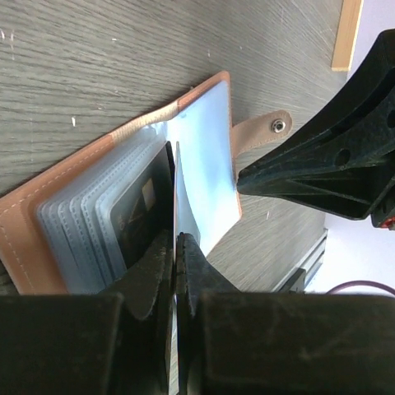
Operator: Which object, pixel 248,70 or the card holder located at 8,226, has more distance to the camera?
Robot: Pixel 248,70
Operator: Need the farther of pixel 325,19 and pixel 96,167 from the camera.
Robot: Pixel 325,19
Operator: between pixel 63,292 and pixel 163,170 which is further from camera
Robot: Pixel 163,170
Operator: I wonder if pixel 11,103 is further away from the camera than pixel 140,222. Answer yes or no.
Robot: No
